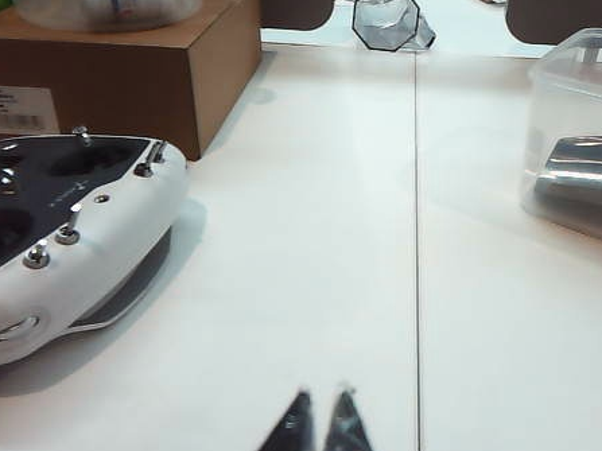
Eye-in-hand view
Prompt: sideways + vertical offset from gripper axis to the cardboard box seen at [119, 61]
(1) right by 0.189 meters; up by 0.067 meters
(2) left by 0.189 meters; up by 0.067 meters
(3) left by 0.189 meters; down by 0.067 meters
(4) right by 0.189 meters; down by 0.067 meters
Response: 3

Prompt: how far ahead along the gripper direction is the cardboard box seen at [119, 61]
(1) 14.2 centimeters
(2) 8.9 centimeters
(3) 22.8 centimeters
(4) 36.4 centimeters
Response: 4

